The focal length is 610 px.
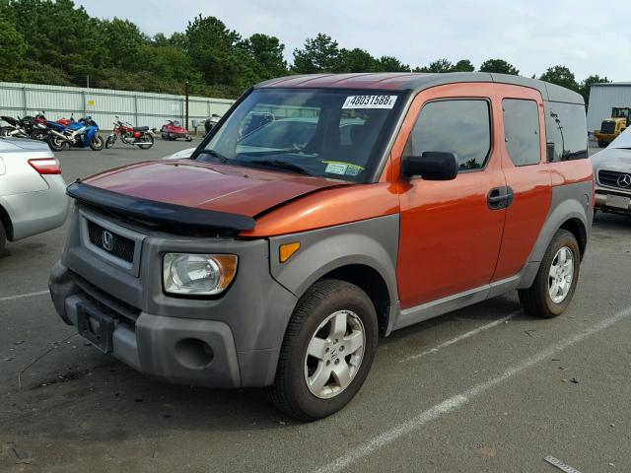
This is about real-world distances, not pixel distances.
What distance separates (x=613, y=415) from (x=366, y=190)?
1975mm

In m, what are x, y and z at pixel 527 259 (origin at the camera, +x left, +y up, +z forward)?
(-1.67, -0.18, 4.81)

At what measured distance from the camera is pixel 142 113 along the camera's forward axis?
143 ft

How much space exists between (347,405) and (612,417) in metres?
1.55

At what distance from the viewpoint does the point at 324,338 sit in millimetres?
3355

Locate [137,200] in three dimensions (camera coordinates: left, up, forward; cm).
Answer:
(91, 19, 315)

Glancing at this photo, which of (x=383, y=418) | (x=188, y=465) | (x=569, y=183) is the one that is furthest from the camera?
(x=569, y=183)

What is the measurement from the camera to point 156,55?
7494 centimetres

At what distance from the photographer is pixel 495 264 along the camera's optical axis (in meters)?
4.43

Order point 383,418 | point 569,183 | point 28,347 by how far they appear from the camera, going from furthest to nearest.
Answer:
point 569,183 → point 28,347 → point 383,418

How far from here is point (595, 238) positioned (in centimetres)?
935

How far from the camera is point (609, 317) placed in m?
5.46

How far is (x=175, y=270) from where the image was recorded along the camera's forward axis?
2928 mm

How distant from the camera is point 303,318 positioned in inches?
122

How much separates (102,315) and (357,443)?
150 centimetres

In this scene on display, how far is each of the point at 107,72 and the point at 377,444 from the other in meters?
63.0

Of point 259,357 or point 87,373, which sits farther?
point 87,373

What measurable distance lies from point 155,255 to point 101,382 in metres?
1.28

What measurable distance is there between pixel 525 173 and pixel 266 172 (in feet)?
6.78

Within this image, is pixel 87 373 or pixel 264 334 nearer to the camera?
pixel 264 334

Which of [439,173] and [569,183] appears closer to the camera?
[439,173]

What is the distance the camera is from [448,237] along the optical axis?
391cm

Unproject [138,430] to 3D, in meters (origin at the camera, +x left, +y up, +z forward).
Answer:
(0.93, -1.02, 3.23)
